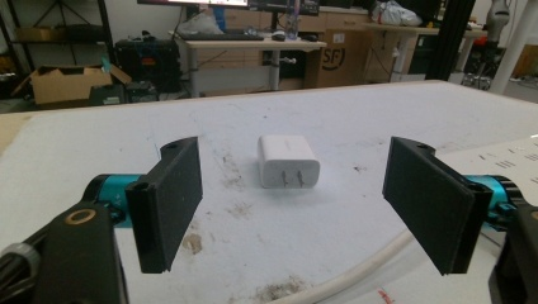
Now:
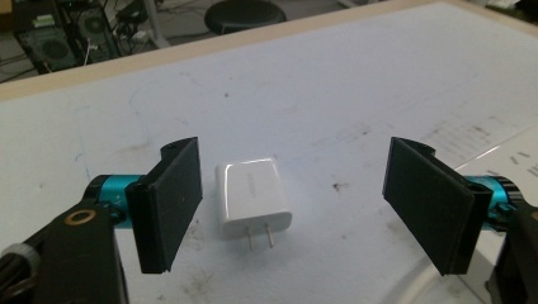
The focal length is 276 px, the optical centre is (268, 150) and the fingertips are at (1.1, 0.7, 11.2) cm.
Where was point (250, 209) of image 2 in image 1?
[286, 156]
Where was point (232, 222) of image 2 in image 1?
[271, 162]
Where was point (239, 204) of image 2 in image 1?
[277, 152]
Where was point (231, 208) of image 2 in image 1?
[271, 154]
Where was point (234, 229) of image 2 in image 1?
[272, 174]
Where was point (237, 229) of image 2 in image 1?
[275, 175]
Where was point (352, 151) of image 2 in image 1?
[369, 152]
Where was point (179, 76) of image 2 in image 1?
[228, 105]
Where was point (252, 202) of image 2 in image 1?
[288, 152]
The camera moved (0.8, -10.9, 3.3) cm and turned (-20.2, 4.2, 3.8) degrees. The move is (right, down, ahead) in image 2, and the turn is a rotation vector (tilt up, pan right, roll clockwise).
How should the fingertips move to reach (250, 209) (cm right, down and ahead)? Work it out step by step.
Match in image 1: (286, 156)
Lens distortion: small
Without the rotation = (286, 156) rotated by (20.2, -4.2, -3.8) degrees = (263, 55)
Parallax in y = 55 - 209 = -154 px
Pixels from centre = 55 - 150 = -95 px
Depth = (focal length · move down - pixels from centre · move ahead) / parallax = (276 · (-10.9) - (-95) · 3.3) / (-154) = (-3008.4 - (-313.5)) / (-154) = -2694.9 / (-154) = 17.5 cm
Right of the camera = (x - centre x) · depth / focal length = (250 - 268) · 17.5 / 276 = -1.1 cm
Down from the camera = (y - centre y) · depth / focal length = (209 - 150) · 17.5 / 276 = 3.7 cm
From the fingertips = (right, down, depth) - fingertips = (-1.1, 3.7, 17.5) - (1.1, 0.7, 11.2) = (-2.2, 3.0, 6.3) cm
Would closing now pinch that exact spot? no
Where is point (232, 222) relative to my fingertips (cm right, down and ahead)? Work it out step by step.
Match in image 1: (271, 162)
Lens distortion: small
Without the rotation = (271, 162) rotated by (20.2, -4.2, -3.8) degrees = (248, 62)
Parallax in y = 62 - 222 = -160 px
Pixels from centre = 62 - 150 = -88 px
Depth = (focal length · move down - pixels from centre · move ahead) / parallax = (276 · (-10.9) - (-88) · 3.3) / (-160) = (-3008.4 - (-290.4)) / (-160) = -2718 / (-160) = 17.0 cm
Right of the camera = (x - centre x) · depth / focal length = (232 - 268) · 17.0 / 276 = -2.2 cm
Down from the camera = (y - centre y) · depth / focal length = (222 - 150) · 17.0 / 276 = 4.4 cm
From the fingertips = (right, down, depth) - fingertips = (-2.2, 4.4, 17.0) - (1.1, 0.7, 11.2) = (-3.3, 3.7, 5.8) cm
Would closing now pinch that exact spot? no
